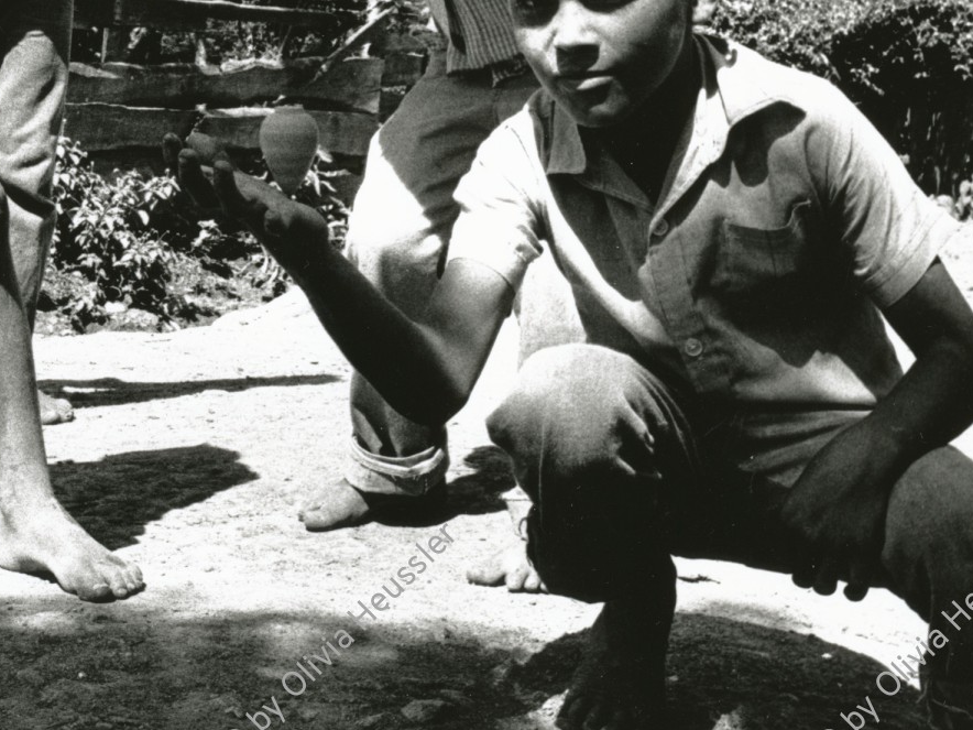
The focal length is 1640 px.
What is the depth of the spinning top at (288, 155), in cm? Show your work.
Edge pixels: (289, 104), (289, 196)
Real span ≈ 11.3 cm
Apparent span = 196 - 104 = 92 px
Depth = focal length · real span / apparent span = 1640 · 11.3 / 92 = 201.4 cm
